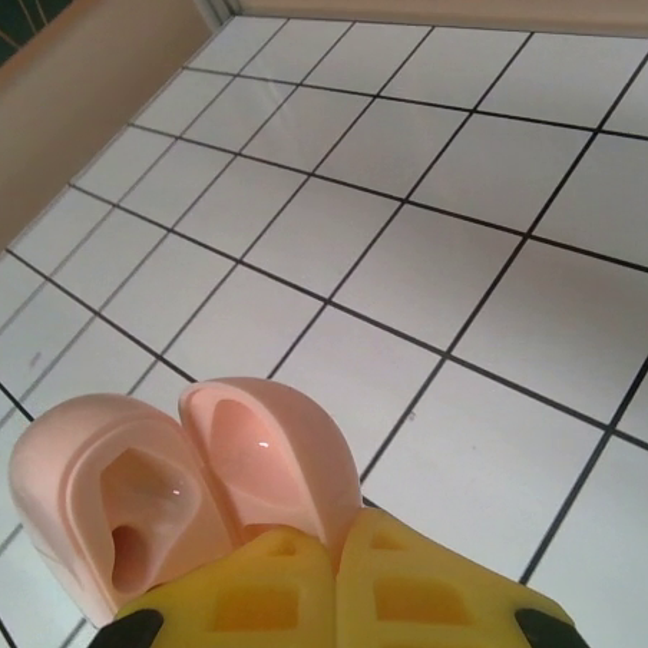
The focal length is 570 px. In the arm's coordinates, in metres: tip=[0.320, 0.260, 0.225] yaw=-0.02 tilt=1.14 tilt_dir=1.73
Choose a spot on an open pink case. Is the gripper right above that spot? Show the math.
Open pink case: pixel (188, 472)
Spot straight below the gripper: (336, 550)
Offset right in the image ≈ -0.015 m
Offset up in the image ≈ 0.007 m
Image right, in the arm's axes = (cos(yaw), sin(yaw)) = (cos(-0.02), sin(-0.02)) = (1.000, -0.020)
Image up, in the arm's axes = (-sin(yaw), cos(yaw)) = (0.020, 1.000)
Move = offset right × image right + offset up × image up = -0.015 × (1.000, -0.020) + 0.007 × (0.020, 1.000) = (-0.015, 0.007) m
Goal = tip + move = (0.320, 0.260) + (-0.015, 0.007) = (0.305, 0.267) m
Length of the move = √((-0.015)² + 0.007²) = 0.017 m
Lined up (within 0.02 m)? 0.017 < 0.02, so yes
